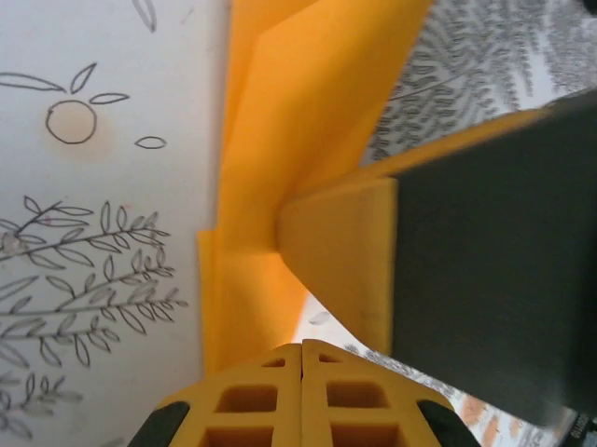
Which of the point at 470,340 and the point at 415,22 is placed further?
the point at 415,22

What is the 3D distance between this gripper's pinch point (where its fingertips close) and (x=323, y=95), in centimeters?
7.1

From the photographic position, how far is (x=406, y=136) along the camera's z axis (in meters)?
0.13

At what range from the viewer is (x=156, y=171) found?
0.260 ft

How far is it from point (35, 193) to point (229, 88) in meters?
0.05

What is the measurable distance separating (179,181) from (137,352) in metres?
0.04

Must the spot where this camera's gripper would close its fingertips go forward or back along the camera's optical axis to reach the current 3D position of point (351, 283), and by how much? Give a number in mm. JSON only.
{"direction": "back", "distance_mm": 20}

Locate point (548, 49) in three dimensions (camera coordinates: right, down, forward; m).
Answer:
(0.135, -0.093, 0.193)

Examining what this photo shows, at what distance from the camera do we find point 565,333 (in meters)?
0.06

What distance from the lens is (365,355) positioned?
13.1 cm

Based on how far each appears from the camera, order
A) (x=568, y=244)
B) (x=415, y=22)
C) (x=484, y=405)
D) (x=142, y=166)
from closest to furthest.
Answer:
1. (x=568, y=244)
2. (x=142, y=166)
3. (x=415, y=22)
4. (x=484, y=405)

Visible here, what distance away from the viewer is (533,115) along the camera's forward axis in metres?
0.06

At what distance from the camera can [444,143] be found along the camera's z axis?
80 millimetres

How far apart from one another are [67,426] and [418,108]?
13.6 cm

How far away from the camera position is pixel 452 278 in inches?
2.54

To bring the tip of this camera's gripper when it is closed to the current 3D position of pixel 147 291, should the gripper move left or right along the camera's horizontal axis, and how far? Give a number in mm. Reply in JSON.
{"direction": "left", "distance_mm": 35}

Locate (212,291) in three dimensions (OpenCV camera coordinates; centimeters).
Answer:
(-2.0, 1.7, 9.0)

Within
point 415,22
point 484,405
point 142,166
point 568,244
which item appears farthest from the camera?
point 484,405

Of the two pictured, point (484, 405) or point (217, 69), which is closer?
point (217, 69)

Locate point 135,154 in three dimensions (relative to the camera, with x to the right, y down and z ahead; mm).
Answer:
(-33, -15, 76)

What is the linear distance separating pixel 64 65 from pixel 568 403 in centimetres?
10.9

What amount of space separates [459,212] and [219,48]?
0.208 ft

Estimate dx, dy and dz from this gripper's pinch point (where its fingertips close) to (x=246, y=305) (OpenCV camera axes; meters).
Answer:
(-0.014, -0.013, 0.002)

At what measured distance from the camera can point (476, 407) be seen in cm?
19.7

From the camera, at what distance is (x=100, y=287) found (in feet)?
0.25

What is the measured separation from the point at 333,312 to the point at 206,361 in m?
0.04

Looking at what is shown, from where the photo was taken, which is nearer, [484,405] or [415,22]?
[415,22]
